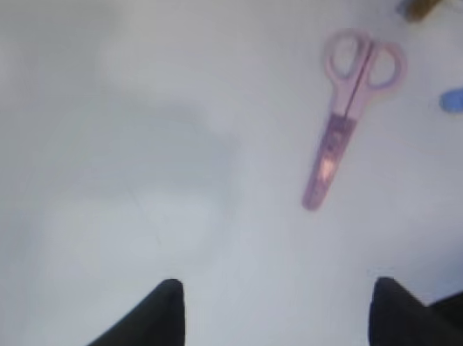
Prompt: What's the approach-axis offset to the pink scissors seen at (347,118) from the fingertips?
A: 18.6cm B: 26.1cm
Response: A

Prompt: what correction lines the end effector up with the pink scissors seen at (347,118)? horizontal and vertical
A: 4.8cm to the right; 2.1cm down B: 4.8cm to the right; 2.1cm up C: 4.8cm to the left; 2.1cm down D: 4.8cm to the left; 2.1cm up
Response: B

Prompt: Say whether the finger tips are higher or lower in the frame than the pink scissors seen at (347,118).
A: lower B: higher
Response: A

